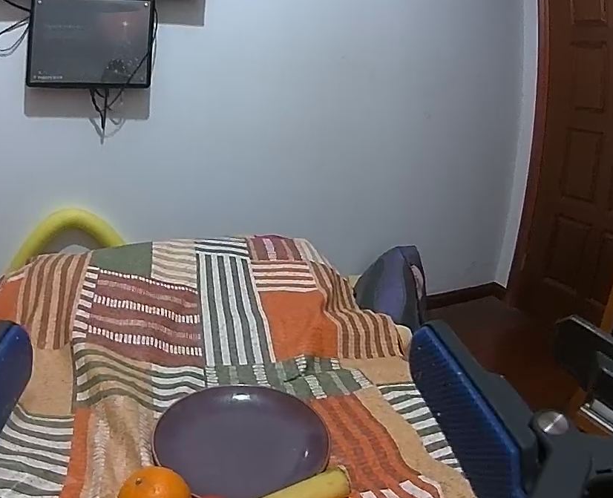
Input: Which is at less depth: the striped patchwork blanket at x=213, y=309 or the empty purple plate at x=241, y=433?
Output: the empty purple plate
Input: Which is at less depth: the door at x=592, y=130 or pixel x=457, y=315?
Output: the door at x=592, y=130
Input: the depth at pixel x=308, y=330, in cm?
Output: ~72.0 centimetres
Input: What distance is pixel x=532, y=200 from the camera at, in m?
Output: ~2.174 metres
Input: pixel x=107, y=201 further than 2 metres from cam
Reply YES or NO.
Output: NO
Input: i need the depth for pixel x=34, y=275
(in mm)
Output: ~666 millimetres
